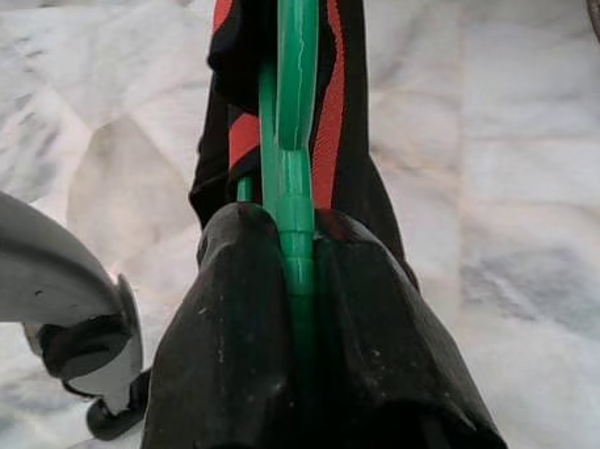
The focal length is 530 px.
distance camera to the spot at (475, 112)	103.4 centimetres.
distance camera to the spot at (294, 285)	7.2 centimetres.
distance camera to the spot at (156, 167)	102.0 centimetres.
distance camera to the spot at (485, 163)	97.2 centimetres.
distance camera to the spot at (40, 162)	102.5 centimetres.
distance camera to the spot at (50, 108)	109.9 centimetres.
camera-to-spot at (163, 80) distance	113.9 centimetres.
